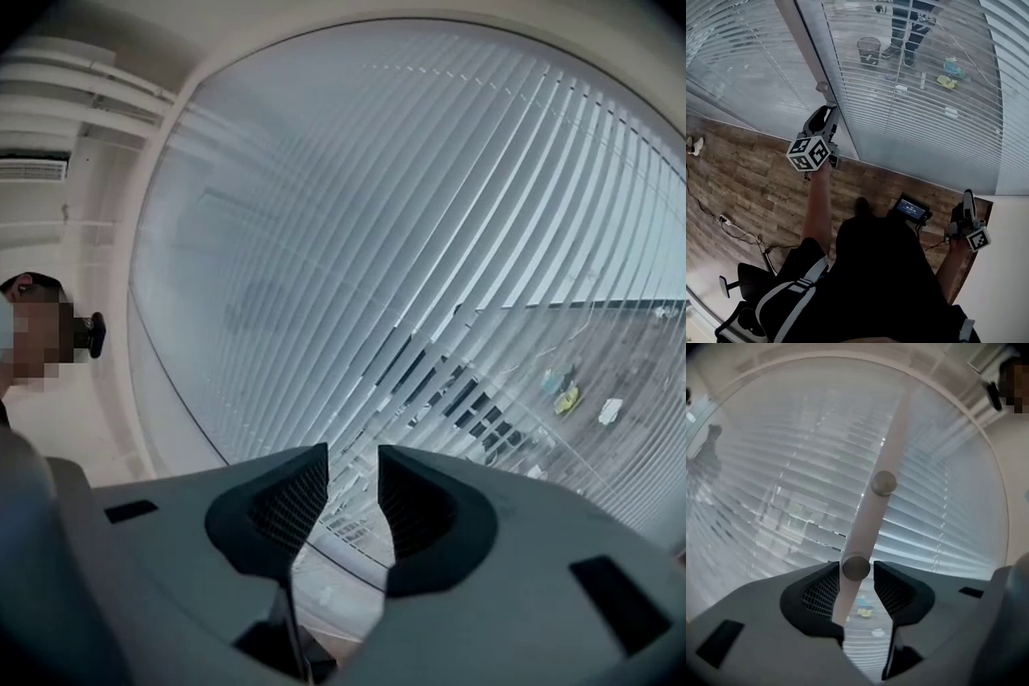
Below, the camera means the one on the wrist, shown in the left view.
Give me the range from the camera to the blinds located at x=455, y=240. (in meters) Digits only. 0.171
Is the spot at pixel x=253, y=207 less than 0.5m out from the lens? yes
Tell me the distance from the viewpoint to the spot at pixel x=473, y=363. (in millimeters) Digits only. 183
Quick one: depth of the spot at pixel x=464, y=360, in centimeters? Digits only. 18.7
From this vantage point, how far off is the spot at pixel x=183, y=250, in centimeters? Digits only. 37.9
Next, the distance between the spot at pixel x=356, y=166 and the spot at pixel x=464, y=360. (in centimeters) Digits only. 25.4
